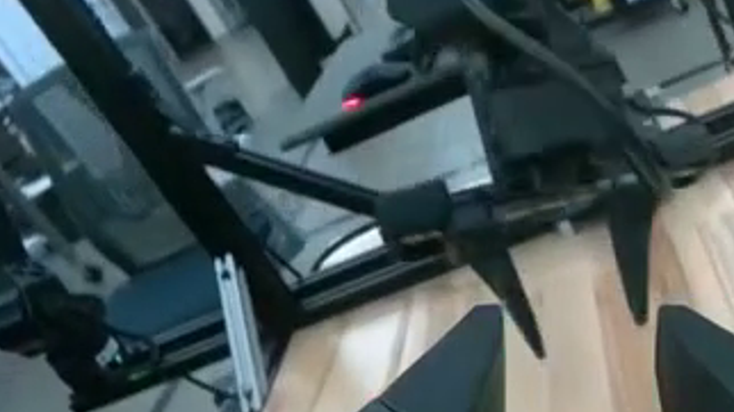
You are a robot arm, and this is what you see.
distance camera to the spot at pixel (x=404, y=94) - 112 centimetres
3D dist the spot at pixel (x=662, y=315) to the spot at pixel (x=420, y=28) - 28 centimetres
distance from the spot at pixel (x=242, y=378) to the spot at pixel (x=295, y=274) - 14 centimetres
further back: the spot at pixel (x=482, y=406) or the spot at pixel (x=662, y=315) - the spot at pixel (x=662, y=315)
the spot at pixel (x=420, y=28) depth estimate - 36 centimetres
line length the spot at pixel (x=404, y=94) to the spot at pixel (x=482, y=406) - 106 centimetres
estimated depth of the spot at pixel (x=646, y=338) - 49 centimetres
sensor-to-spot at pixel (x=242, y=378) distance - 71 centimetres
